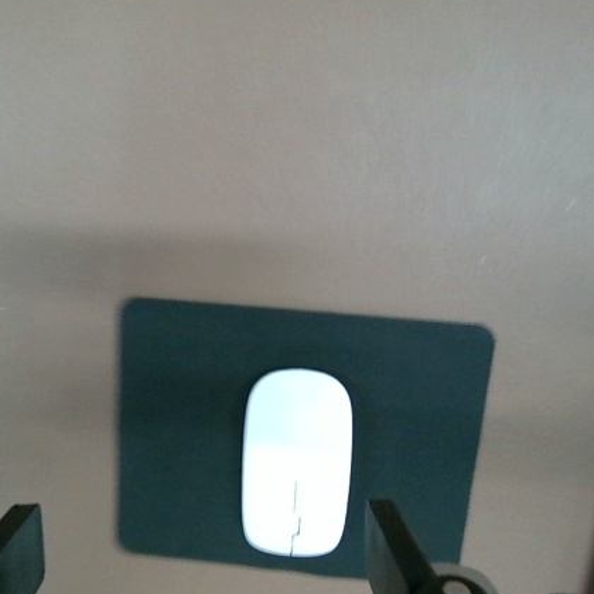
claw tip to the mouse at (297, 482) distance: 6.0 in.
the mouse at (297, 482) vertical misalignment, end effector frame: 2.0 in down.
